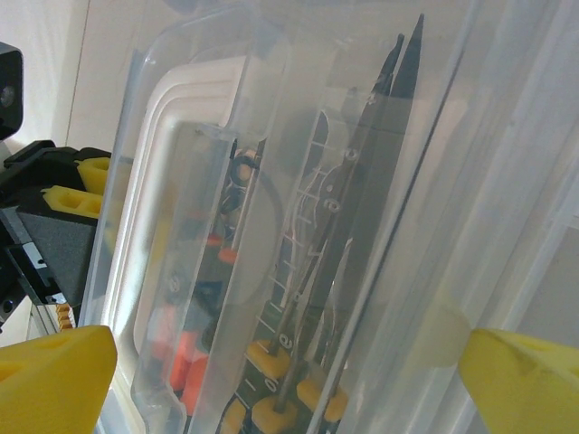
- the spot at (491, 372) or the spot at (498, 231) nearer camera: The spot at (491, 372)
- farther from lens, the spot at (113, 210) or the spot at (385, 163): The spot at (113, 210)
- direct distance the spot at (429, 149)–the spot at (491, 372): 81 mm
